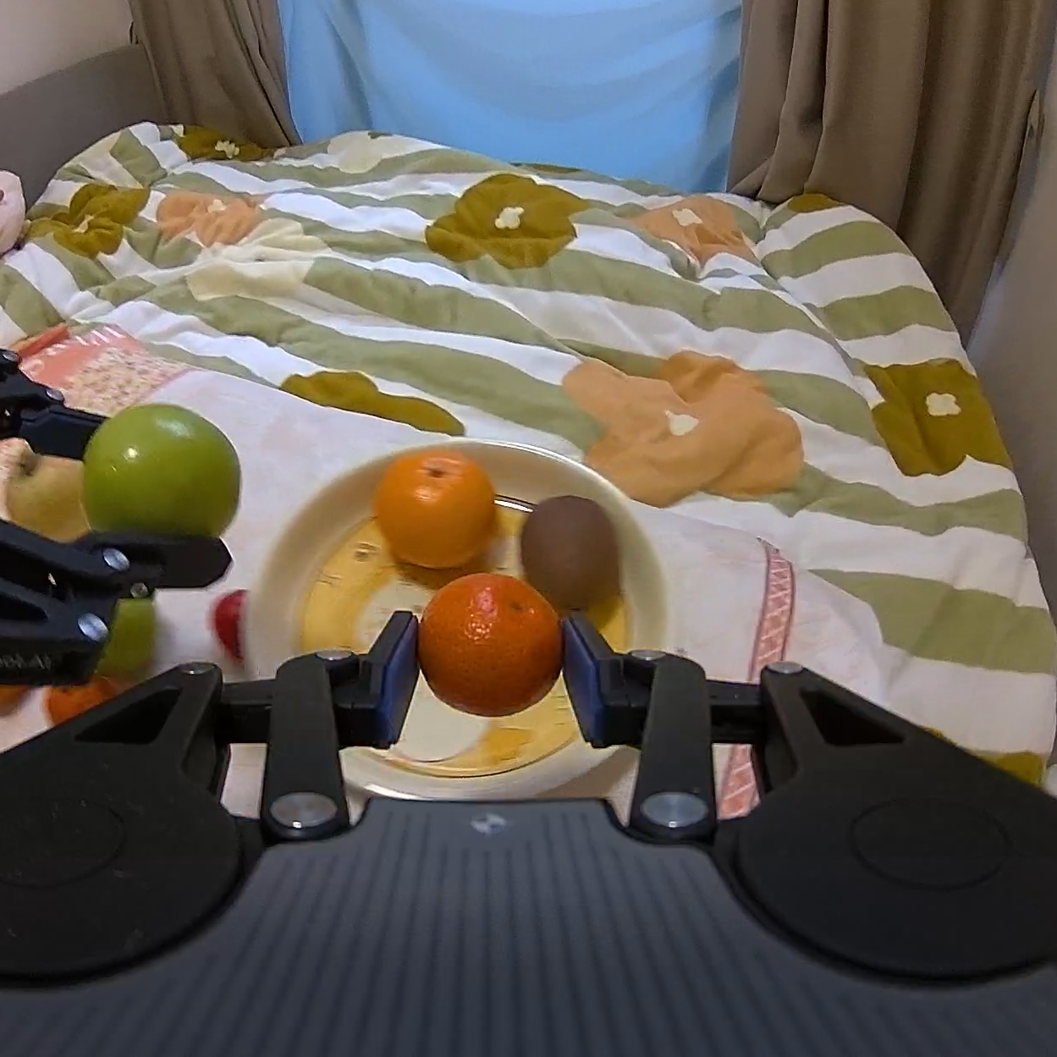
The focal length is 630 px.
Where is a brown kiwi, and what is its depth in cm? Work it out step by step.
Position in the image: (568, 549)
Edges: (520, 560), (618, 548)
Apparent span = √((618 - 520)² + (560 - 548)²) = 99 px
Real span ≈ 4.7 cm
Depth = focal length · real span / apparent span = 630 · 4.7 / 99 = 29.9 cm
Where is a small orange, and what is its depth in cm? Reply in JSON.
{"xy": [490, 642], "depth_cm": 13.0}
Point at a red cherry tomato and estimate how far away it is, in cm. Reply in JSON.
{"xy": [229, 621], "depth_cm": 28.7}
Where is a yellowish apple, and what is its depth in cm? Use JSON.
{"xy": [46, 494], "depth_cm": 30.3}
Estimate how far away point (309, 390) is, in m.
0.743
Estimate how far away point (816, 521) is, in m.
0.569
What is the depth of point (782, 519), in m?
0.581
